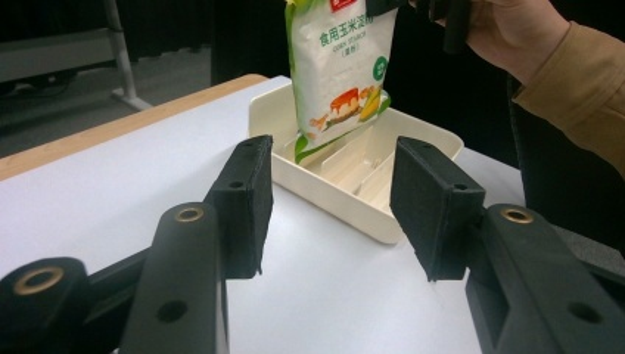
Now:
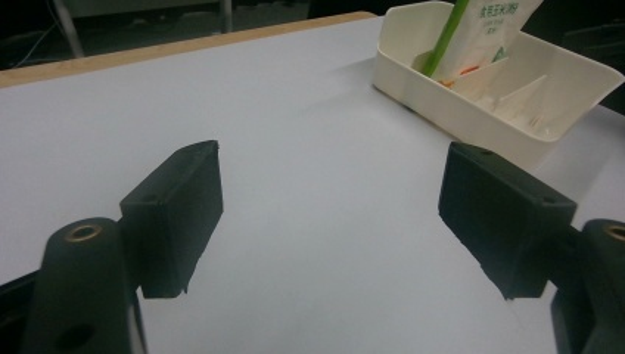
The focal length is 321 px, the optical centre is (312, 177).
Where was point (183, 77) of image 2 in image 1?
[33, 201]
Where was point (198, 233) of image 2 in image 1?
on the gripper
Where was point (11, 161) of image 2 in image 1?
out of view
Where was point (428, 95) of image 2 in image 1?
[301, 180]
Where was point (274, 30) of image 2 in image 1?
[155, 112]
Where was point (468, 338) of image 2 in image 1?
out of view
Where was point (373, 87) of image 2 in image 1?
hidden
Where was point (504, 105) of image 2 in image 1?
[372, 180]
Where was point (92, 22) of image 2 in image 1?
out of view
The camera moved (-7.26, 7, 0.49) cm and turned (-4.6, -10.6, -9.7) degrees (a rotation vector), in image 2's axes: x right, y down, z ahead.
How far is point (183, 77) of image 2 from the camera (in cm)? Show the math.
Same point in image 1: (33, 201)
Lens distortion: small
Corrected for the turn = (33, 201) rotated by (4.6, 10.6, 9.7) degrees = (125, 137)
Disparity in y = 137 - 77 = 60 px
Pixels from centre = 137 - 177 = -40 px
Depth = (focal length × move down - pixels from centre × move ahead) / disparity = (321 × 7 - (-40) × 0.49) / 60 = (2247 - (-19.6)) / 60 = 2266.6 / 60 = 37.8 cm
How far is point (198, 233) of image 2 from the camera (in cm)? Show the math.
Same point in image 1: it moves with the camera, so can't triangulate
Depth ≈ 8.8 cm
